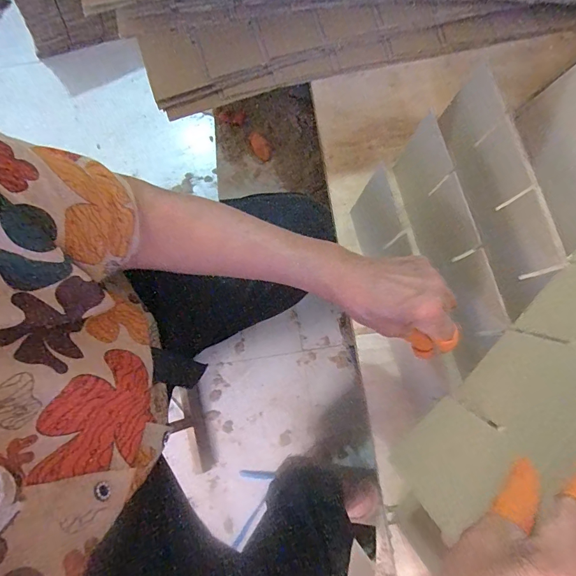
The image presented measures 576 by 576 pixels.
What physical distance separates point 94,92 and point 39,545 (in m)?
0.942

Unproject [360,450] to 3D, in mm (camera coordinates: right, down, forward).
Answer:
(141, 316, 740)

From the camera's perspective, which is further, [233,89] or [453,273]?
[233,89]

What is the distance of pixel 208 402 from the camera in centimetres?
78.9

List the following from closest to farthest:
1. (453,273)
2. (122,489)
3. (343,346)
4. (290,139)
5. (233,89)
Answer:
(122,489), (453,273), (233,89), (290,139), (343,346)

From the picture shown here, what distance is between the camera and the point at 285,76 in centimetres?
52.6

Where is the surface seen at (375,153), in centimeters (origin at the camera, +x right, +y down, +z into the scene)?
(12.2, -18.6, 51.6)

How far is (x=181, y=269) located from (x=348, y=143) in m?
0.305

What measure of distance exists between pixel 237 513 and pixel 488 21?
92.2 centimetres

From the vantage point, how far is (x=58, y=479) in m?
0.252

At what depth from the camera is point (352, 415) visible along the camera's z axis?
0.766m

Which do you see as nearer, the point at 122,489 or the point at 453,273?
the point at 122,489

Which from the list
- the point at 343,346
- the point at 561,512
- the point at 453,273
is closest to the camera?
the point at 561,512

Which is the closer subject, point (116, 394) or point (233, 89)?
point (116, 394)

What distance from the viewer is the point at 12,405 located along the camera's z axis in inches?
8.23

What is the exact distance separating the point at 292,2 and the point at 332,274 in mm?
396

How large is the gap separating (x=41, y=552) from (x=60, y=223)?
18.9cm

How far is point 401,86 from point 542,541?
21.22 inches

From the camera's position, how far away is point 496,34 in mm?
536

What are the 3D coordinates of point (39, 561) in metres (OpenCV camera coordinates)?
(-0.136, 0.150, 0.214)

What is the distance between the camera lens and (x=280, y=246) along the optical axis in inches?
12.89

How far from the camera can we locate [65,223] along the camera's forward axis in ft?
0.788

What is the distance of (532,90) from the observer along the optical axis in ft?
1.760
